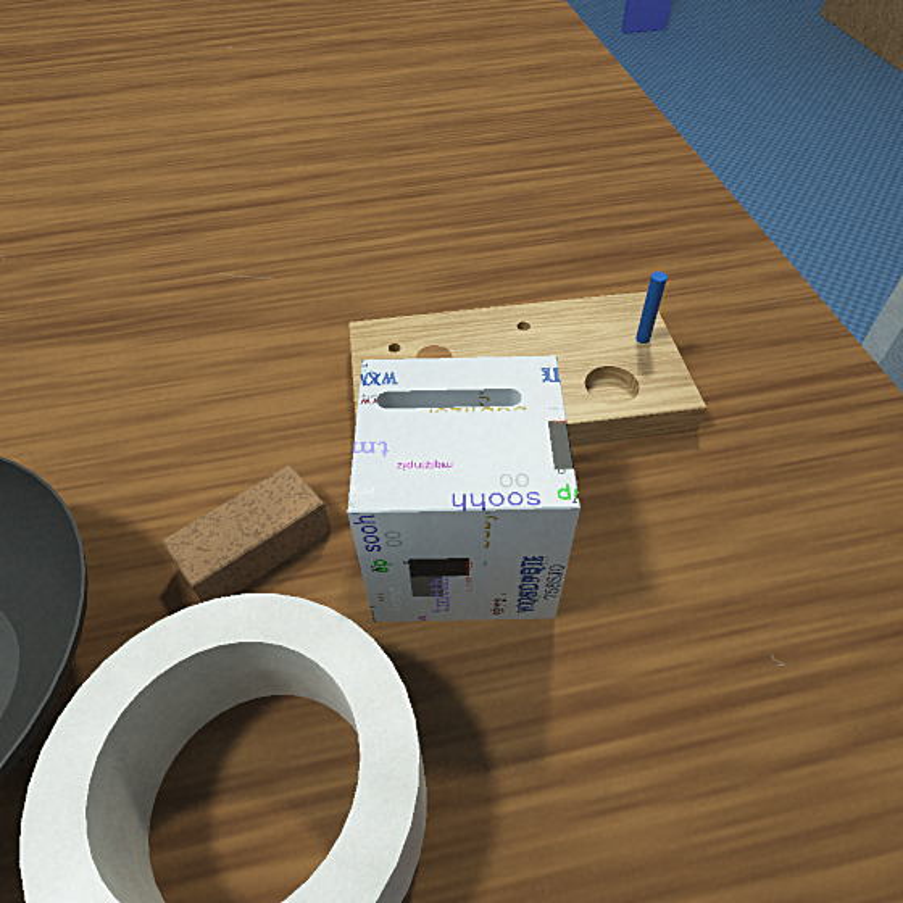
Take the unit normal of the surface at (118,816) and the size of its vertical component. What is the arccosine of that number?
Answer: 90°
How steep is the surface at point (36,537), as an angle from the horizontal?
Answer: 45°
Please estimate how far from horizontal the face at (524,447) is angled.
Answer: 0°
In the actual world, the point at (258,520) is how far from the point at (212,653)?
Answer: 69mm
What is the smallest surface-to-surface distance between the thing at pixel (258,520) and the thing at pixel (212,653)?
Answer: 25mm
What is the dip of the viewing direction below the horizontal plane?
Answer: 51°
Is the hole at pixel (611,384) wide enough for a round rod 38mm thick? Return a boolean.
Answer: False
